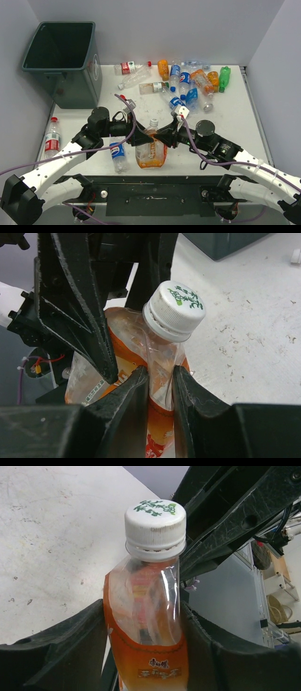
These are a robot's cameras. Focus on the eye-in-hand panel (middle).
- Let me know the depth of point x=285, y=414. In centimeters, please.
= 3.1
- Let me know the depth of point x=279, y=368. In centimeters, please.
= 35.6
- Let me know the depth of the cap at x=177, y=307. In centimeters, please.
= 10.0
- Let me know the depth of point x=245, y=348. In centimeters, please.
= 39.3
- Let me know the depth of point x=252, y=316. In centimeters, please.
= 42.4
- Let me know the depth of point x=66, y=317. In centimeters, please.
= 14.7
